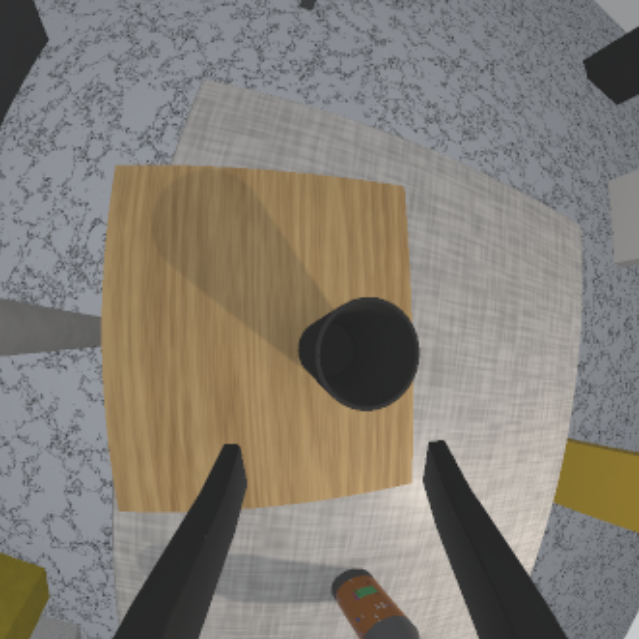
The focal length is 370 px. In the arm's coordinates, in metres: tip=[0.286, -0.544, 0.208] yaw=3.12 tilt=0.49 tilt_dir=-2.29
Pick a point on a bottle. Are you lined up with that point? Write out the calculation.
Bottle: at (383, 626)
Going straight down, the gripper lands at: (267, 399)
Offset right in the picture ≈ 0.067 m
Offset up in the picture ≈ -0.192 m
Picture right, in the arm's axes = (cos(yaw), sin(yaw)) = (cos(3.12), sin(3.12)) = (-1.000, 0.022)
Picture up, in the arm's axes = (-sin(yaw), cos(yaw)) = (-0.022, -1.000)
Move = offset right * picture right + offset up * picture up = 0.067 * (-1.000, 0.022) + (-0.192) * (-0.022, -1.000) = (-0.063, 0.193) m
Goal = tip + move = (0.286, -0.544) + (-0.063, 0.193) = (0.223, -0.351) m
Length of the move = sqrt((-0.063)^2 + 0.193^2) = 0.203 m
Lined up (within 0.02 m)? 0.203 >= 0.02, so no
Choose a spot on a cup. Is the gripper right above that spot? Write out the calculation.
Cup: at (361, 354)
Going straight down, the gripper lands at: (267, 399)
Offset right in the picture ≈ 0.078 m
Offset up in the picture ≈ 0.038 m
Picture right, in the arm's axes = (cos(yaw), sin(yaw)) = (cos(3.12), sin(3.12)) = (-1.000, 0.022)
Picture up, in the arm's axes = (-sin(yaw), cos(yaw)) = (-0.022, -1.000)
Move = offset right * picture right + offset up * picture up = 0.078 * (-1.000, 0.022) + 0.038 * (-0.022, -1.000) = (-0.079, -0.036) m
Goal = tip + move = (0.286, -0.544) + (-0.079, -0.036) = (0.207, -0.580) m
Length of the move = sqrt((-0.079)^2 + (-0.036)^2) = 0.087 m
Lined up (within 0.02 m)? 0.087 >= 0.02, so no
